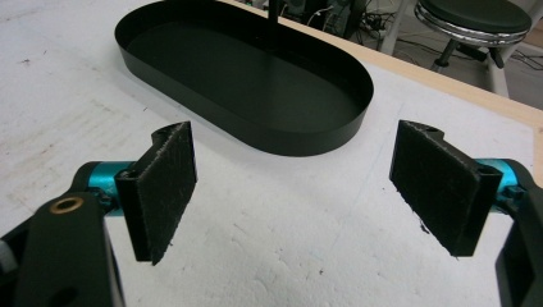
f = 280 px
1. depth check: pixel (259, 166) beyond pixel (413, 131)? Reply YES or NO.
YES
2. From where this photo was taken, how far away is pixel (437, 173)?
87 mm
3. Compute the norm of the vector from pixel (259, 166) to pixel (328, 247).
83 mm
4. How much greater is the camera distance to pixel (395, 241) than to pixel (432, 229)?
107 mm
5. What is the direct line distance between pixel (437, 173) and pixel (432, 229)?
19 mm
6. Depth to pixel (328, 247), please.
189 mm
